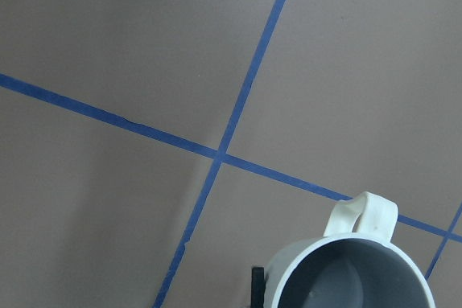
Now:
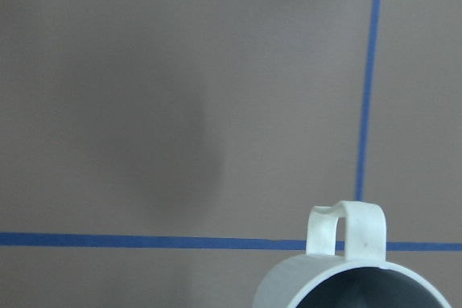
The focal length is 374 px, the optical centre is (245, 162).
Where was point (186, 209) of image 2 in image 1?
[63, 65]
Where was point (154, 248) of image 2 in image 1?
[19, 93]
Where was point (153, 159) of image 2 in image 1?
[34, 0]
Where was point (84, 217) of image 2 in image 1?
out of view
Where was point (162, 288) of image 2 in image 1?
[21, 137]
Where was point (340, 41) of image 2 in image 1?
out of view
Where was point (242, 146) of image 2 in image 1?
[140, 19]
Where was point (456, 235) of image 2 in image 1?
[353, 183]
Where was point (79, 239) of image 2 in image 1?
out of view
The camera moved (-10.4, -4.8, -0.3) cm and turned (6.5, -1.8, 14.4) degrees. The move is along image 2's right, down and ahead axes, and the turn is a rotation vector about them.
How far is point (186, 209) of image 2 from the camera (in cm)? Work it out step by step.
Match in image 1: (63, 65)
Lens distortion: small
With the camera's turn undone = (63, 65) rotated by (-6.5, 1.8, -14.4) degrees = (67, 155)
Disparity in x = 67 − 186 = -119 px
Pixels from centre = 67 − 245 = -178 px
Depth = (focal length × move right − pixels from centre × move ahead) ÷ disparity = (374 × (-10.4) − (-178) × (-0.3)) ÷ (-119) = (-3889.6 − 53.4) ÷ (-119) = -3943 ÷ (-119) = 33.1 cm
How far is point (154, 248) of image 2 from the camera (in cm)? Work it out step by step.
Match in image 1: (19, 93)
Lens distortion: small
With the camera's turn undone = (19, 93) rotated by (-6.5, 1.8, -14.4) degrees = (31, 192)
Disparity in x = 31 − 154 = -123 px
Pixels from centre = 31 − 245 = -214 px
Depth = (focal length × move right − pixels from centre × move ahead) ÷ disparity = (374 × (-10.4) − (-214) × (-0.3)) ÷ (-123) = (-3889.6 − 64.2) ÷ (-123) = -3953.8 ÷ (-123) = 32.1 cm
